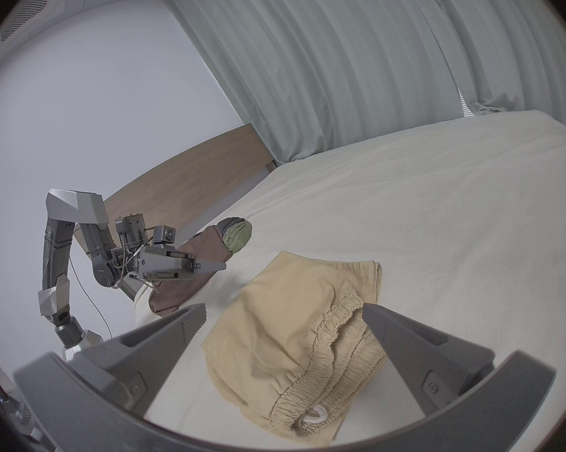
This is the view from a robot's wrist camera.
Between pixel (145,276) and pixel (367,361), what's closest to the camera? pixel (367,361)
What's the 3D distance pixel (145,276) to pixel (283,248) in centimeters? 29.7
Which lies at a shorter distance from the camera: pixel (151,119) or pixel (302,322)? pixel (302,322)
Which sits closer to the camera, pixel (399,204) or pixel (283,248), in this frame? pixel (399,204)
Is pixel (296,165) nearer than 50 centimetres to the camera or not? Nope.
